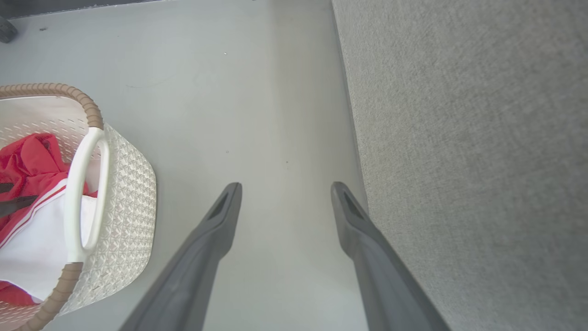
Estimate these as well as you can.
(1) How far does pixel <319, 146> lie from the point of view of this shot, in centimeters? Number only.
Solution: 35.7
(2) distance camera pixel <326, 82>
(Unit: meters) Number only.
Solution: 0.388
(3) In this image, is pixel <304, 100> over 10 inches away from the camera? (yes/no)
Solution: yes
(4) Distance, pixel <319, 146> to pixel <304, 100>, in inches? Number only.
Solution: 3.5
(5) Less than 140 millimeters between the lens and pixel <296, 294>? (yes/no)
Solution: no
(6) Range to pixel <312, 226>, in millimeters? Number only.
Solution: 324
